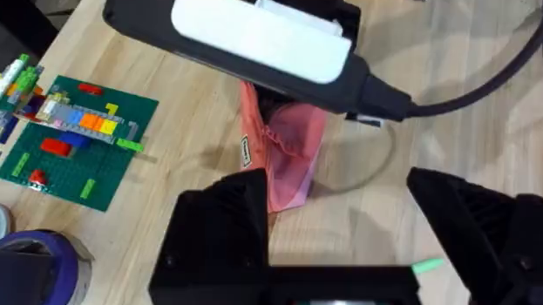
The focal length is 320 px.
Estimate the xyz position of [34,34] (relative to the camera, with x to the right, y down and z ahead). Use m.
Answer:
(-0.986, -0.491, 1.304)

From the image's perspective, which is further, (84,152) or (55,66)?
(55,66)

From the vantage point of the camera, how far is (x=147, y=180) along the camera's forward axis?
15.66 inches

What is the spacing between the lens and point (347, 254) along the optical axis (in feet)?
1.185

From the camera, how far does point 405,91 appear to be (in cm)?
43.6

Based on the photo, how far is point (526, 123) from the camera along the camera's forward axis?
0.416m

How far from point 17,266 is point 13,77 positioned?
0.661 ft

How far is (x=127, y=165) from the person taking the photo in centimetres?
40.5

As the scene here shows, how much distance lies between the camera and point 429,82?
44.1 cm

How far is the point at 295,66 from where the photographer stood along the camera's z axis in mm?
143

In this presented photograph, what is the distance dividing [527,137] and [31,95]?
1.955 ft

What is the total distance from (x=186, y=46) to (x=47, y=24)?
1585mm

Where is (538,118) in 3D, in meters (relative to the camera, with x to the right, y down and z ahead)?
(0.346, -0.045, 0.418)

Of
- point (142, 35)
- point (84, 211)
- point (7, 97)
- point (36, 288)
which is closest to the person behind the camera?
point (142, 35)

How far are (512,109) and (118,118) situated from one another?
0.499m

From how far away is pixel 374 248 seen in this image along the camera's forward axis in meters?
0.363

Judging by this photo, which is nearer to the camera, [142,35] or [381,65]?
[142,35]

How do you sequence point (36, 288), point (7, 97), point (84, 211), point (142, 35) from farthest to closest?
1. point (84, 211)
2. point (7, 97)
3. point (36, 288)
4. point (142, 35)

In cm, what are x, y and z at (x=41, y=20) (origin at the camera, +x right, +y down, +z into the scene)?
(-95.4, -54.7, 130.2)

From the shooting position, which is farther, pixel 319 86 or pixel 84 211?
pixel 84 211

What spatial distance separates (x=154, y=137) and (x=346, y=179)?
0.255m

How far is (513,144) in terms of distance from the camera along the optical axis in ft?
1.331

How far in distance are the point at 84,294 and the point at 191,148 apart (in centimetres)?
20.4
